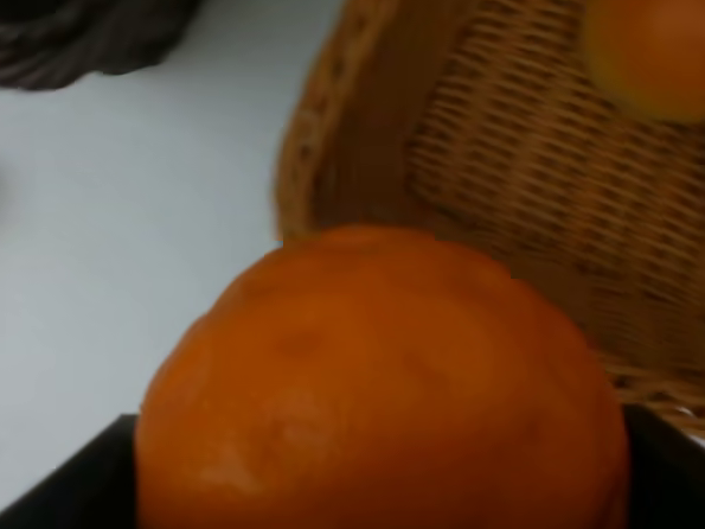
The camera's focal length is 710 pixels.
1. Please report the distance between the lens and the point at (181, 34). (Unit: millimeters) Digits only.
278
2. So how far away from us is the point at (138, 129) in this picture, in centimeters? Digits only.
27.8
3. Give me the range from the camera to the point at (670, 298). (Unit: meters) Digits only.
0.265
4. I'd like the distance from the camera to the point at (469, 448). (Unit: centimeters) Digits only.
8.0
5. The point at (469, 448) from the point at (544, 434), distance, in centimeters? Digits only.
1.0
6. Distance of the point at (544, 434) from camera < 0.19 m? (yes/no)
Yes
